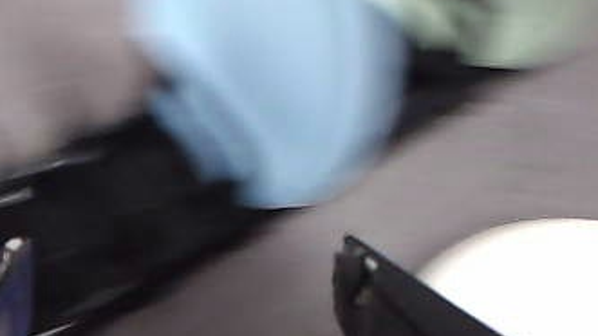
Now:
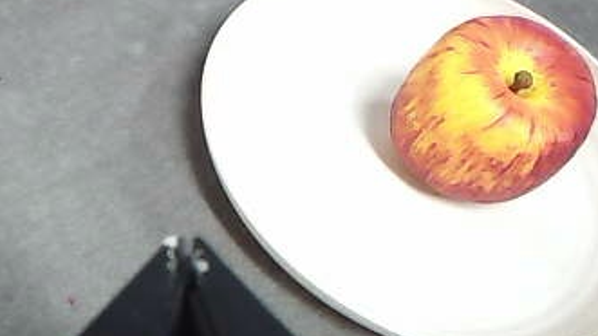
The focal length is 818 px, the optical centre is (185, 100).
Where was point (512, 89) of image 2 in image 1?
out of view
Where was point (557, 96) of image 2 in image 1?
out of view
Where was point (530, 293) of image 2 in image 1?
out of view
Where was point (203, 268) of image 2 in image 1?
on the gripper
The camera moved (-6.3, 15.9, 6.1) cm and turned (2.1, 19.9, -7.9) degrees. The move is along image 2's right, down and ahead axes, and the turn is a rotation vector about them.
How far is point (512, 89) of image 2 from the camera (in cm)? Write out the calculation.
In image 1: out of view, so can't triangulate
Estimated depth: about 30.8 cm
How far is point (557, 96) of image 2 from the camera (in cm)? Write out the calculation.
In image 1: out of view, so can't triangulate
Estimated depth: about 30.6 cm
